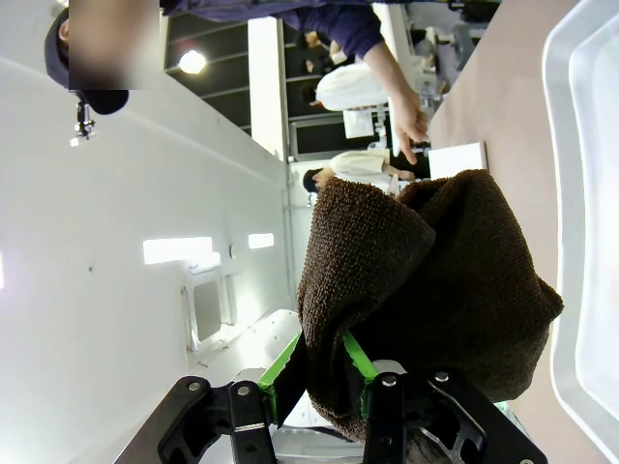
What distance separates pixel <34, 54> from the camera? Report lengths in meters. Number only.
1.2
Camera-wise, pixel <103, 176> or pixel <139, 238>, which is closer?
pixel <103, 176>
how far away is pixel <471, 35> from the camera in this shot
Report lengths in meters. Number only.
1.6
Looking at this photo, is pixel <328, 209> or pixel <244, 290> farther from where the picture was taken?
pixel <244, 290>
